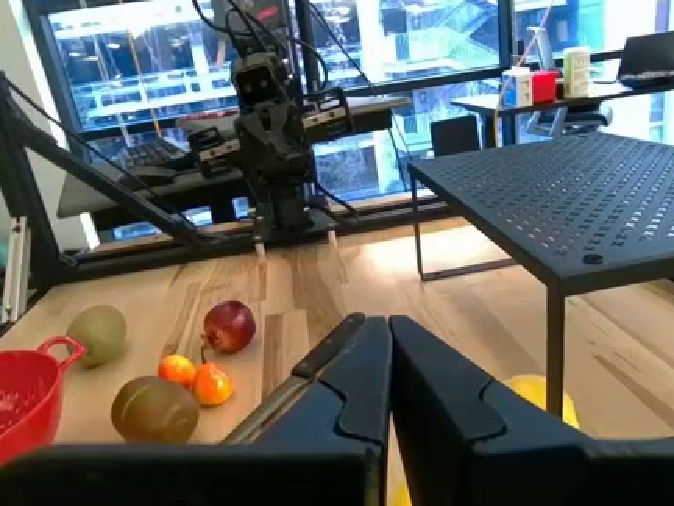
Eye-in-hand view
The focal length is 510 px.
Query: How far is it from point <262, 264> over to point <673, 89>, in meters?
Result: Around 2.471 m.
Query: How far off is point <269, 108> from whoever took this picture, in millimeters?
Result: About 563 mm.
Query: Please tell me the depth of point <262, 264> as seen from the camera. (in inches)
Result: It's about 27.8 in away.
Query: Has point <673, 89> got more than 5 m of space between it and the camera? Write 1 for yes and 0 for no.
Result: 0
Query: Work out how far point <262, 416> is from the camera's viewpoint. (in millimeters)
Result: Around 388 mm.
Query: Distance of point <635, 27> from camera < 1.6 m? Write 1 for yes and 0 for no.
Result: 0
